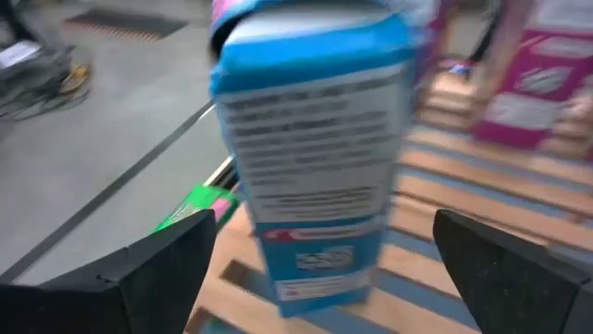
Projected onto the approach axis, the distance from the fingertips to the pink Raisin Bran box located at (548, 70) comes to 3 in.
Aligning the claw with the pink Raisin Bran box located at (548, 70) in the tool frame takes 5 in to the right and 2 in up.
